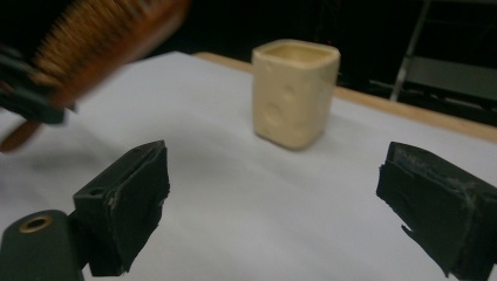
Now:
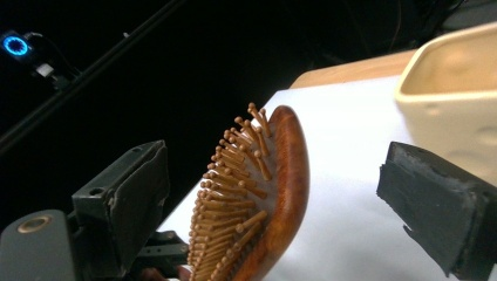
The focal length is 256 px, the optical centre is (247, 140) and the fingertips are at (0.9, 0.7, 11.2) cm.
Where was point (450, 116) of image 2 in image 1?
[275, 74]
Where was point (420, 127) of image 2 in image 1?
[259, 78]
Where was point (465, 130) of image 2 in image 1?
[279, 87]
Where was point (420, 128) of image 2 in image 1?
[259, 79]
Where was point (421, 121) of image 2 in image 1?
[261, 74]
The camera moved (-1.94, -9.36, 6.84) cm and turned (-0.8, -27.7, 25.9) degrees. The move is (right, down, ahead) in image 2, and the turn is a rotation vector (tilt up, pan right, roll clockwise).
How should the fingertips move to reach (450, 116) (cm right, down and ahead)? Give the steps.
Match in image 1: (275, 74)
Lens distortion: small
Corrected for the turn = (275, 74) rotated by (0.8, 27.7, -25.9) degrees = (373, 22)
Shift in y = 22 - 116 = -94 px
Pixels from centre = 22 - 140 = -118 px
Depth = (focal length * move down - pixels from centre * move ahead) / shift = (256 * (-9.36) - (-118) * 6.84) / (-94) = (-2396.16 - (-807.12)) / (-94) = -1589.04 / (-94) = 16.9 cm
Right of the camera: about 13.6 cm
Down from the camera: about -1.6 cm
Offset = (right, down, depth) - fingertips = (13.6, -1.6, 16.9) - (0.9, 0.7, 11.2) = (12.7, -2.3, 5.7) cm
Between the fingers? no
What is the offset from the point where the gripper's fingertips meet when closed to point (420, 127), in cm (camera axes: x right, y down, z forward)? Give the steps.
Match in image 1: (259, 78)
Lens distortion: small
Corrected for the turn = (259, 78) rotated by (0.8, 27.7, -25.9) degrees = (357, 37)
Shift in y = 37 - 127 = -90 px
Pixels from centre = 37 - 140 = -103 px
Depth = (focal length * move down - pixels from centre * move ahead) / shift = (256 * (-9.36) - (-103) * 6.84) / (-90) = (-2396.16 - (-704.52)) / (-90) = -1691.64 / (-90) = 18.8 cm
Right of the camera = (x - centre x) * depth / focal length = (420 - 247) * 18.8 / 256 = 12.7 cm
Down from the camera = (y - centre y) * depth / focal length = (127 - 140) * 18.8 / 256 = -1.0 cm
Offset = (right, down, depth) - fingertips = (12.7, -1.0, 18.8) - (0.9, 0.7, 11.2) = (11.8, -1.7, 7.6) cm
Between the fingers? no
